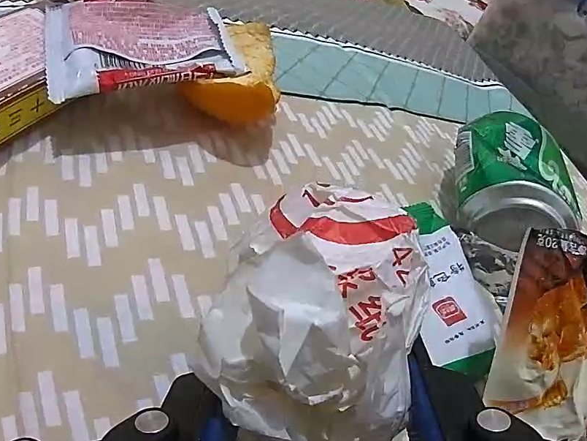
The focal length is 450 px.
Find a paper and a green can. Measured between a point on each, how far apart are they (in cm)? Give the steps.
Paper: at (308, 334), depth ~ 8.0 cm
Green can: at (511, 172), depth ~ 21.0 cm
Difference in the image plane ~ 10.8 cm
Depth difference = 21.0 - 8.0 = 13.0 cm
Total distance = sqrt(difference in the image plane**2 + depth difference**2) = sqrt(10.8**2 + 13.0**2) = 16.9 cm
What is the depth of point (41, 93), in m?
0.144
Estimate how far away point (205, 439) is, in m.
0.077
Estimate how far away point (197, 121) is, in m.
0.200
